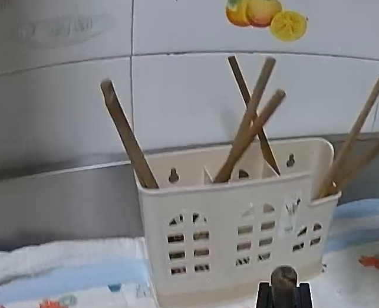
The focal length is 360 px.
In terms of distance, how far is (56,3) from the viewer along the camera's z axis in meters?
0.332

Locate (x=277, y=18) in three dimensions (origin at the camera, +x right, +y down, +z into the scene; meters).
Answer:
(0.091, -0.157, 0.386)

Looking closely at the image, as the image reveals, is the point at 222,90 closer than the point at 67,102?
No

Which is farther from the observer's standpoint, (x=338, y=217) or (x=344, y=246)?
(x=338, y=217)

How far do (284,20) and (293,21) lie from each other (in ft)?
0.036

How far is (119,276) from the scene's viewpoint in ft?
1.259

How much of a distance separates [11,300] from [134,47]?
299 mm

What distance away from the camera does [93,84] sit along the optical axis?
1.237 feet

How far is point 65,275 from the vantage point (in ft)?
1.244

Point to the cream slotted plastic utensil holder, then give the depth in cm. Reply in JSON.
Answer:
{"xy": [234, 234], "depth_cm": 31.0}

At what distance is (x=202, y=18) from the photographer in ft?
1.218

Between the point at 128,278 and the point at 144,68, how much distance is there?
0.737ft

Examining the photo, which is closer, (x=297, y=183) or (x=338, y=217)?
(x=297, y=183)

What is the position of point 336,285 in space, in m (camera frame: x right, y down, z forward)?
(0.157, 0.144, 0.354)

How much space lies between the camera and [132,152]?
25.1cm

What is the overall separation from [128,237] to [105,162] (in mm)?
95

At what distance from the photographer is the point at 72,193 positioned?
1.271ft

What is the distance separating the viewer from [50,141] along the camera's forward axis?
1.280 feet
